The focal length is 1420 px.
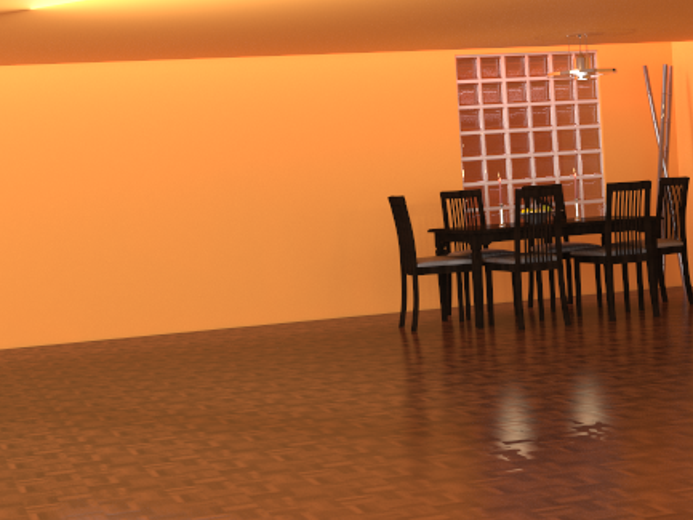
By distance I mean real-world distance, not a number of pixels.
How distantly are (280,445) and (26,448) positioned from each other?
0.98m

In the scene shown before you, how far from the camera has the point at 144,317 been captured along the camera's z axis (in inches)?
357

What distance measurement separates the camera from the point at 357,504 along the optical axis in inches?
158

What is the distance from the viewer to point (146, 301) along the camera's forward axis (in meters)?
9.07

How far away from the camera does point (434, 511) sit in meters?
3.88

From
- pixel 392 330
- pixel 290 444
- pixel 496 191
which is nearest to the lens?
pixel 290 444

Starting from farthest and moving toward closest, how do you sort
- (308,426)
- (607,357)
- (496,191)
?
1. (496,191)
2. (607,357)
3. (308,426)

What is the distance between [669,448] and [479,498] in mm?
835

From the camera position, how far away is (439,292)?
8823 mm

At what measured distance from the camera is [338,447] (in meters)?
4.89

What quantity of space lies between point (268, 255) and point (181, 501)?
16.9 feet

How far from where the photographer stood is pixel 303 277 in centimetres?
938

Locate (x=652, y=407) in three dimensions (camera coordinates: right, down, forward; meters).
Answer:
(1.13, 0.55, 5.29)

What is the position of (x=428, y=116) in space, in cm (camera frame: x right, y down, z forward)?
(55, -98, 961)

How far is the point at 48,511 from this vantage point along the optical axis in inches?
165

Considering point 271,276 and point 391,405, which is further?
point 271,276

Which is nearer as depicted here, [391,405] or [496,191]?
[391,405]

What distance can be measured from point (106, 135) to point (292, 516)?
5.43 meters

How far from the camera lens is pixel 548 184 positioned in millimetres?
9362

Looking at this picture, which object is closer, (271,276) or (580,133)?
(271,276)

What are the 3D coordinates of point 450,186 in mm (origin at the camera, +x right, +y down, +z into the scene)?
(709, -503, 9672)

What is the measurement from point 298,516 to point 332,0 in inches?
119

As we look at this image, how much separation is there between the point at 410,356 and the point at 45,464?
2.70 m
